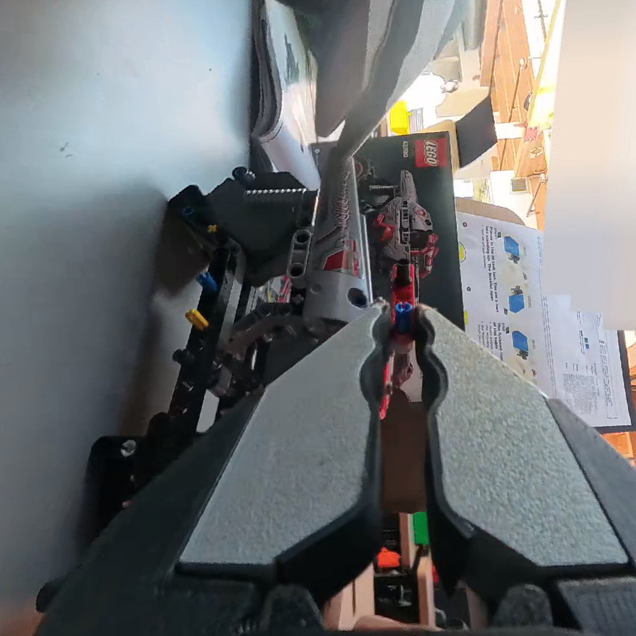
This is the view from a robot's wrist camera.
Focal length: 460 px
Input: What's the z-distance of the spot at column 412, row 476 from the camera?
A. 760 mm
B. 410 mm
C. 1410 mm
Output: B
Input: What's the z-distance of the spot at column 5, row 8 from the camera?
A. 149 mm
B. 80 mm
C. 43 mm
D. 23 mm
Output: A
Input: What's the z-distance of the spot at column 221, row 32 from the camera?
A. 76 mm
B. 576 mm
C. 149 mm
D. 293 mm
Output: D
